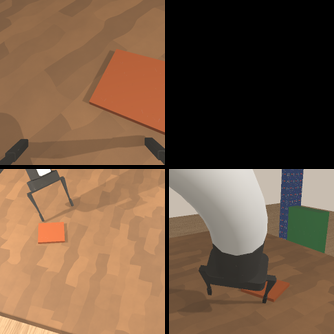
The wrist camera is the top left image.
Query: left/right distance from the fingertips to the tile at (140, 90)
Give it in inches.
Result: About 2.3in right, I think.
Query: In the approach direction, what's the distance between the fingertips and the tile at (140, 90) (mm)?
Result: That'd be 24mm.
